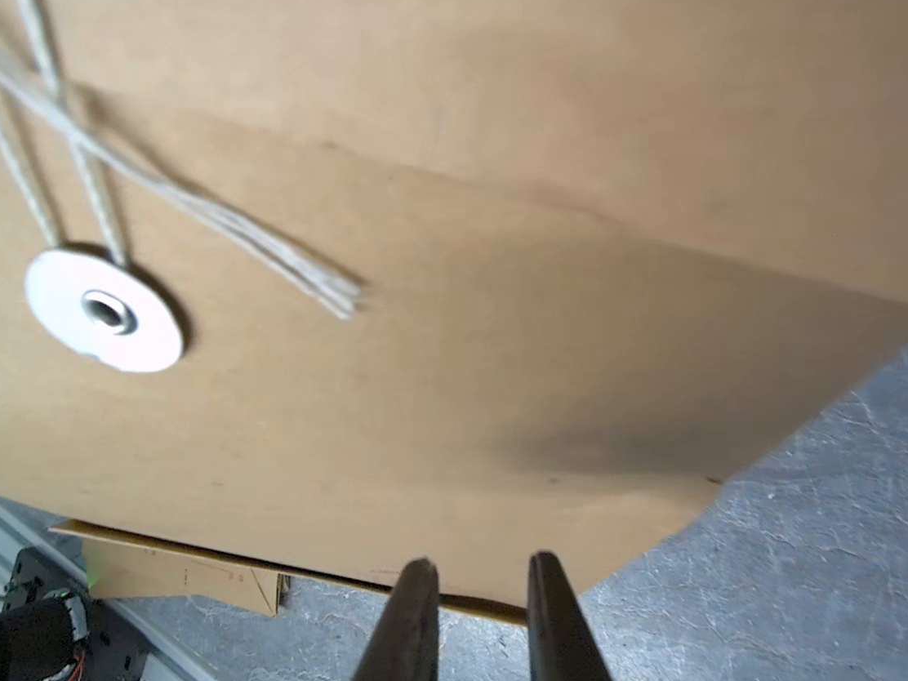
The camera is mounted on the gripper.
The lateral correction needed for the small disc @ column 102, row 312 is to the left.
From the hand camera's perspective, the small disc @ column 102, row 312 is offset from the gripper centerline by 5 cm up.
